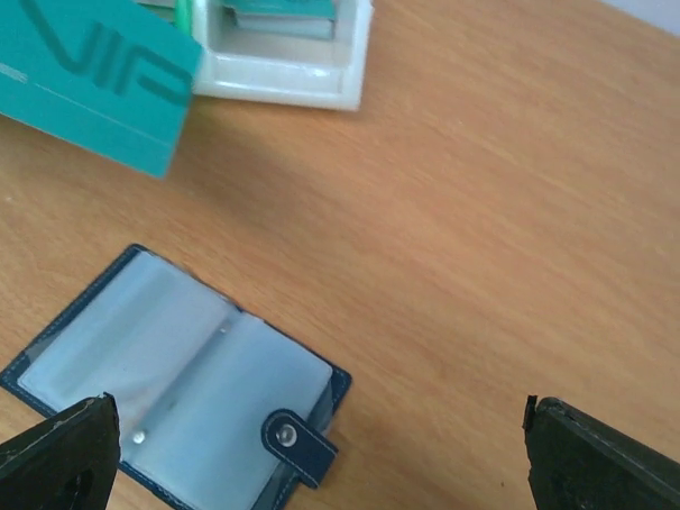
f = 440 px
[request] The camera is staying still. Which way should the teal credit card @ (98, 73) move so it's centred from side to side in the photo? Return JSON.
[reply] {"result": "right"}
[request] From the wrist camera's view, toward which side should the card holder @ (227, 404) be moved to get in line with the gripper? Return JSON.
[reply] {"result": "right"}
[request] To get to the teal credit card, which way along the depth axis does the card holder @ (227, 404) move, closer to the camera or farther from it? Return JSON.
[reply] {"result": "closer"}
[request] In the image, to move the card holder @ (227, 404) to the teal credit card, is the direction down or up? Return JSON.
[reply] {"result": "up"}
